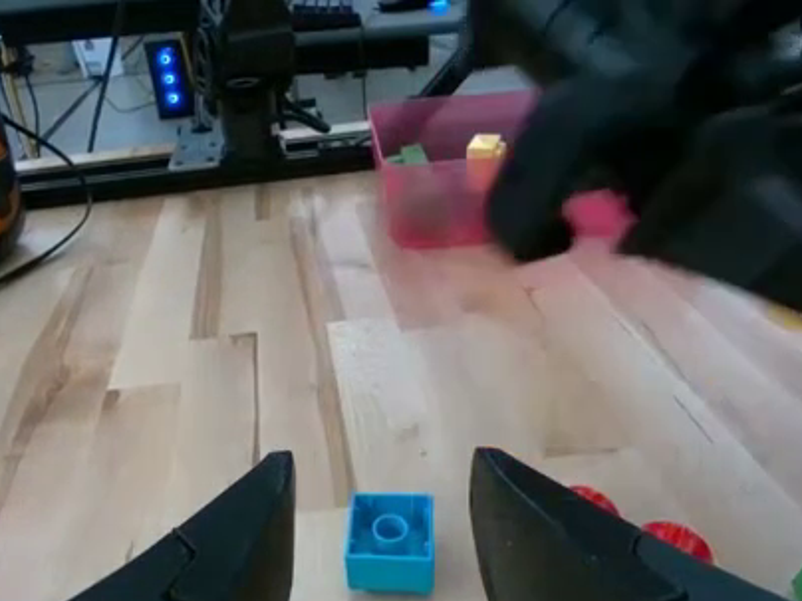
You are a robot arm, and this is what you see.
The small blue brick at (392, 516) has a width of 3.2 centimeters.
